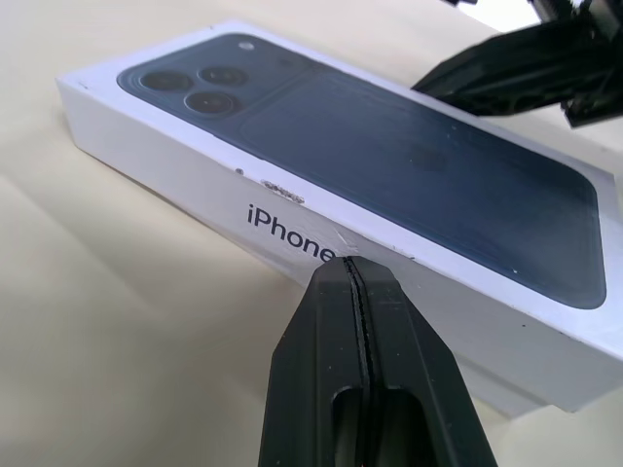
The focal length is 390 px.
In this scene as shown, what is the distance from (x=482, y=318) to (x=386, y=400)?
0.045 metres

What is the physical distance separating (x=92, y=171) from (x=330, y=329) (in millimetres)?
117

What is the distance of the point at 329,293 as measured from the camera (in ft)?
0.249

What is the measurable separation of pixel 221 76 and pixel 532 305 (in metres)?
0.123

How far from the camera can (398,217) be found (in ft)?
0.328

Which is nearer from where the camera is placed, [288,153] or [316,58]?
[288,153]

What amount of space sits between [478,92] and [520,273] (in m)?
0.094

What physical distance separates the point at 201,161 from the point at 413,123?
81mm

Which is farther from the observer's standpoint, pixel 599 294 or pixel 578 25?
pixel 578 25

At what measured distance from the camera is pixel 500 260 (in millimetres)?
96

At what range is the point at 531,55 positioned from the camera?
0.449ft

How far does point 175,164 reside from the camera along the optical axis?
114 mm

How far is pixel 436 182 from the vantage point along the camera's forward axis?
0.116 metres

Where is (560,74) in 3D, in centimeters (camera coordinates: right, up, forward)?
(9.0, 5.8, 13.7)

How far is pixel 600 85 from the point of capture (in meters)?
0.140

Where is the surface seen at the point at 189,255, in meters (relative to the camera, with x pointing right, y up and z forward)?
(-0.040, -0.006, 0.125)

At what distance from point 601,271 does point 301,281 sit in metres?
0.082

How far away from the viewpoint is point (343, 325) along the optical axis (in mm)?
66

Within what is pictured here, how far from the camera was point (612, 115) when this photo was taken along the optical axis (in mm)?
155

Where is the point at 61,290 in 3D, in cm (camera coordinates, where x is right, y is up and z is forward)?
(-7.1, -1.6, 10.8)
